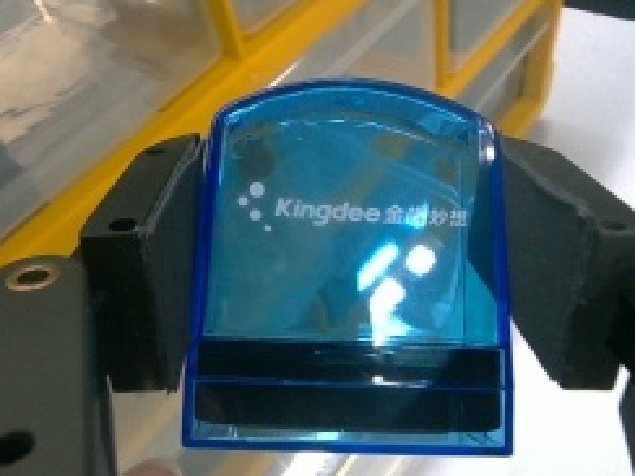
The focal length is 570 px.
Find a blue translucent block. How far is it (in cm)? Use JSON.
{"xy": [350, 349], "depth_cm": 9.3}
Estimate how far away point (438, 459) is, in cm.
29.3
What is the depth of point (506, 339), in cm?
9.3
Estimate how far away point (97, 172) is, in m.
0.153
